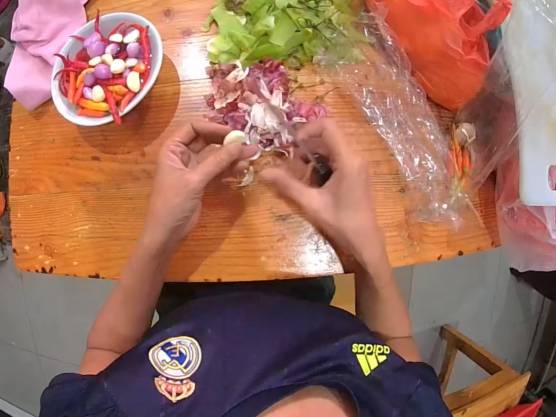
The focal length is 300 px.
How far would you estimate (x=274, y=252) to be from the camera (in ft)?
1.206

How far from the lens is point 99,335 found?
28.8cm

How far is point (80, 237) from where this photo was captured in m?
0.342

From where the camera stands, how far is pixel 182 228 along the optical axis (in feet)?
0.899

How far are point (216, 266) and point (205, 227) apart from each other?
0.164 feet

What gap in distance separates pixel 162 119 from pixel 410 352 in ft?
1.438

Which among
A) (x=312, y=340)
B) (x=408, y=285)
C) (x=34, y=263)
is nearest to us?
(x=312, y=340)

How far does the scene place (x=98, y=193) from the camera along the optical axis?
1.133 feet

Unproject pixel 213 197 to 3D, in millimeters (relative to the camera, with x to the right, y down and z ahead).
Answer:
(-78, -13, 354)

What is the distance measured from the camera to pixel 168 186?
0.257 metres

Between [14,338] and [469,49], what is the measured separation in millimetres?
1976

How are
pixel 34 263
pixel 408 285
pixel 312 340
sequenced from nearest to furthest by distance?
pixel 312 340
pixel 34 263
pixel 408 285

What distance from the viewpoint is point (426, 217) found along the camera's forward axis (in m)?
0.383

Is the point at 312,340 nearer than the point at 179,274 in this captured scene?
Yes

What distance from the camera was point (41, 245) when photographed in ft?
1.093

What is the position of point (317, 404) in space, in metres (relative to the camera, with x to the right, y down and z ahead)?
(0.036, 0.142, 0.183)

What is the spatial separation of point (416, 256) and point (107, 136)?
0.454 meters

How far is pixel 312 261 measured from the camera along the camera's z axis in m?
0.372

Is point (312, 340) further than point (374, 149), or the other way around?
point (374, 149)

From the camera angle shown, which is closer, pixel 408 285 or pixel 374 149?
pixel 374 149

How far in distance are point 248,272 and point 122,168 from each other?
21.2 centimetres

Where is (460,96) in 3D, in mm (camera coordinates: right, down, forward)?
(271, -149, 347)

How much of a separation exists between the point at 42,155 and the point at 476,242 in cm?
68.5
